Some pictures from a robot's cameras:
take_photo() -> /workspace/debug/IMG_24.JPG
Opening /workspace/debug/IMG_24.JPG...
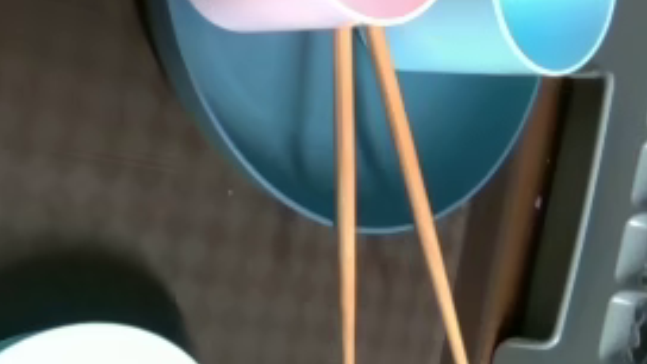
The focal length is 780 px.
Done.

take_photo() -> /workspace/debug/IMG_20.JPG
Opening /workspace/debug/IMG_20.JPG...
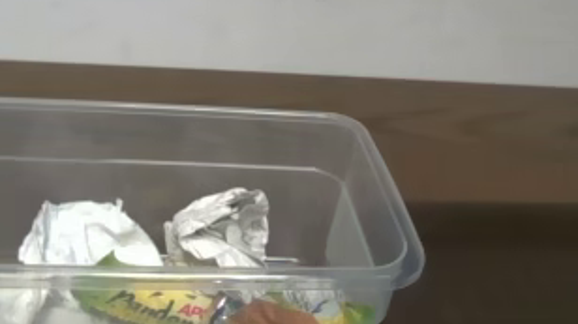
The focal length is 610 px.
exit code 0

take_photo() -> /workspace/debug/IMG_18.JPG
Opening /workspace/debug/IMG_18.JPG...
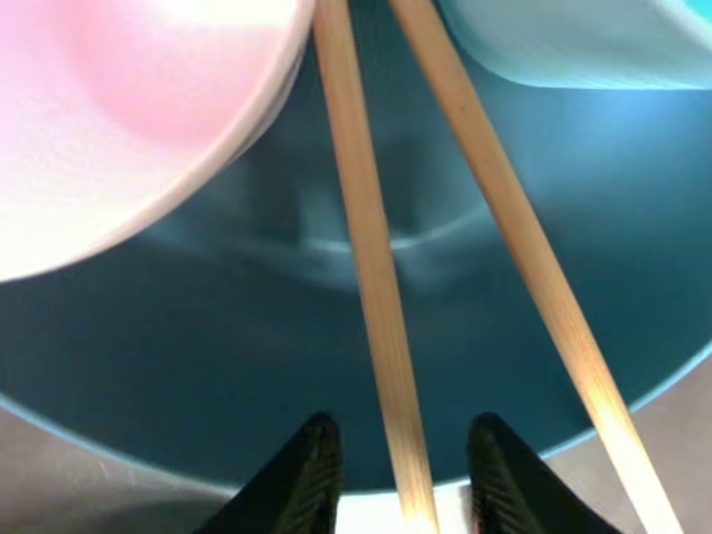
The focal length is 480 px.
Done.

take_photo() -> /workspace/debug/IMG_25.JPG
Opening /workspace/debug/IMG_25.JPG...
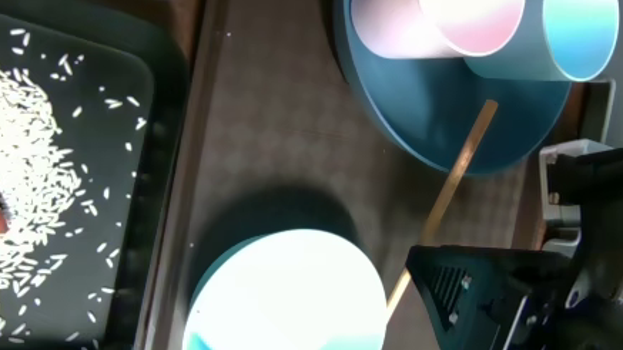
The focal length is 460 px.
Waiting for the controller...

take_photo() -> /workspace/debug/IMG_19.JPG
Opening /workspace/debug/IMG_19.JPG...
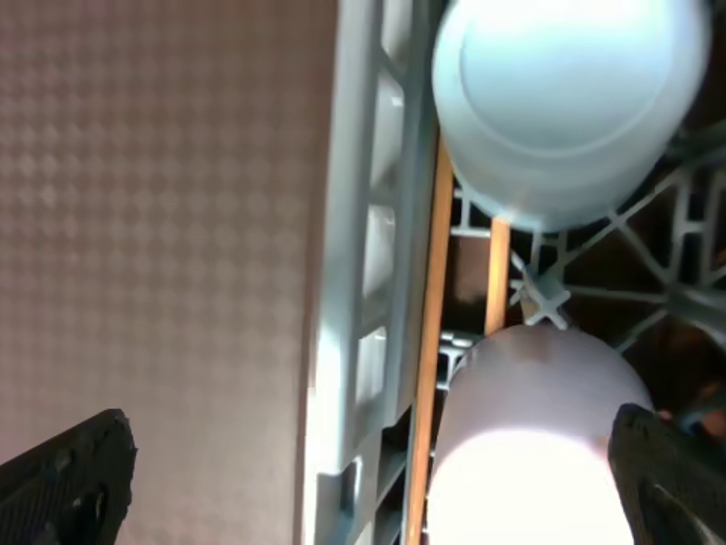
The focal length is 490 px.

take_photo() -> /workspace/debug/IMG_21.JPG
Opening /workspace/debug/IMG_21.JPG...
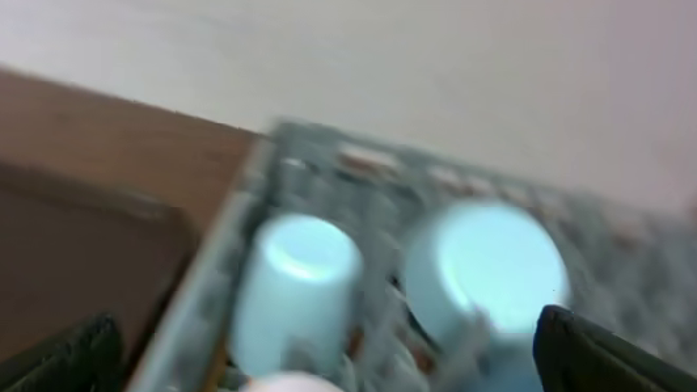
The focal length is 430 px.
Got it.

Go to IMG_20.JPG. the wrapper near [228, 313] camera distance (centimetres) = 23.4
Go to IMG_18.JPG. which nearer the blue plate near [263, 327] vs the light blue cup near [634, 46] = light blue cup
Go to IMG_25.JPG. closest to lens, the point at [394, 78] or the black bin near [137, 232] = black bin near [137, 232]
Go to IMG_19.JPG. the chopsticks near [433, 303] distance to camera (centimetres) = 20.5
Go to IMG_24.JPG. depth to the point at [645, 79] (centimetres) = 43.3
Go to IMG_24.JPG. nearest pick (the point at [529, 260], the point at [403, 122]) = point at [403, 122]
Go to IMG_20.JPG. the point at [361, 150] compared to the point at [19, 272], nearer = point at [19, 272]
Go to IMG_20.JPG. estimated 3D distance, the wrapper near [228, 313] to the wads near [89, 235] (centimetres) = 11.0
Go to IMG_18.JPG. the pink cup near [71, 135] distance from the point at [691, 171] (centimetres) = 12.1
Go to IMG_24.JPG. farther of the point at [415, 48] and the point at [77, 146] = point at [415, 48]
